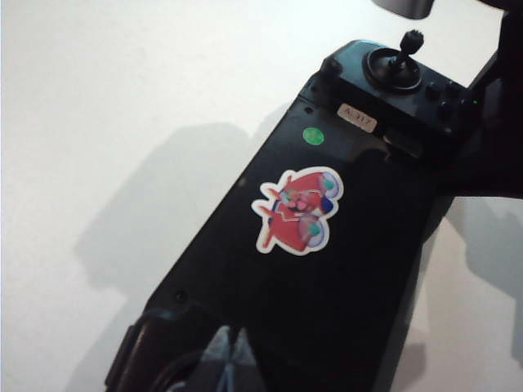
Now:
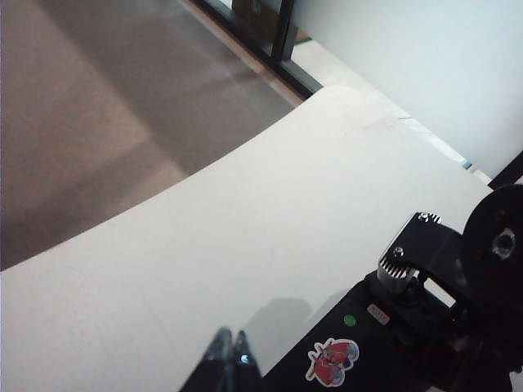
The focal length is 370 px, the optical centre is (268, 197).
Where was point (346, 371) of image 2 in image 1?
[329, 219]
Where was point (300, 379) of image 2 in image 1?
[248, 255]
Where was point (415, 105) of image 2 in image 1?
out of view
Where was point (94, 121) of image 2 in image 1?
out of view
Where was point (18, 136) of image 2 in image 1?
out of view
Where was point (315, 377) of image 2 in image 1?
[275, 244]
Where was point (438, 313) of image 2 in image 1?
[453, 93]
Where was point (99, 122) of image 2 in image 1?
out of view
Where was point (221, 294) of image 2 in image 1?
[49, 142]
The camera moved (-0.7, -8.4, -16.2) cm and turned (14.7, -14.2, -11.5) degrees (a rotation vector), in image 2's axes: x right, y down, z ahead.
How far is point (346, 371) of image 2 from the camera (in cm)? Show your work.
Same point in image 1: (329, 219)
Lens distortion: small
Corrected for the turn = (329, 219) rotated by (-14.7, 14.2, 11.5) degrees = (419, 347)
Disparity in x = 419 - 346 = 73 px
Pixels from centre = 419 - 268 = 151 px
Depth = (focal length * move right - pixels from centre * move ahead) / disparity = (370 * (-0.7) - 151 * (-16.2)) / 73 = (-259 - (-2446.2)) / 73 = 2187.2 / 73 = 30.0 cm
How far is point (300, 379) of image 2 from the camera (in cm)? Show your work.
Same point in image 1: (248, 255)
Lens distortion: small
Corrected for the turn = (248, 255) rotated by (-14.7, 14.2, 11.5) degrees = (320, 364)
Disparity in x = 320 - 300 = 20 px
Pixels from centre = 320 - 268 = 52 px
Depth = (focal length * move right - pixels from centre * move ahead) / disparity = (370 * (-0.7) - 52 * (-16.2)) / 20 = (-259 - (-842.4)) / 20 = 583.4 / 20 = 29.2 cm
